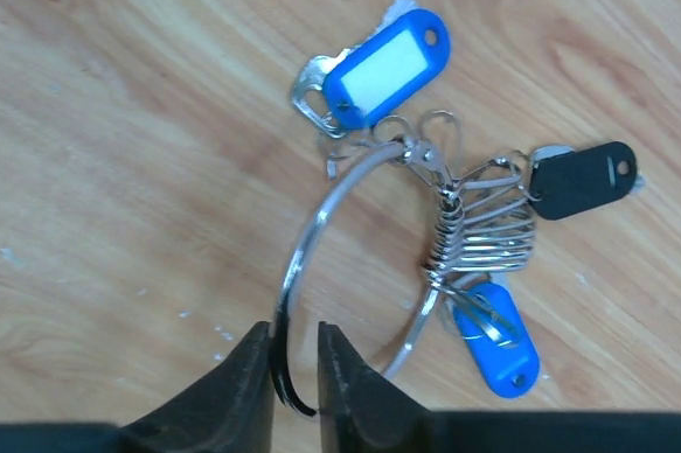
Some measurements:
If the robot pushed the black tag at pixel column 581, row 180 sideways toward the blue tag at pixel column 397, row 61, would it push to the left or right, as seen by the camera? Left
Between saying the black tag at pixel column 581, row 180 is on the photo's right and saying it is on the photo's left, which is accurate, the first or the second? The first
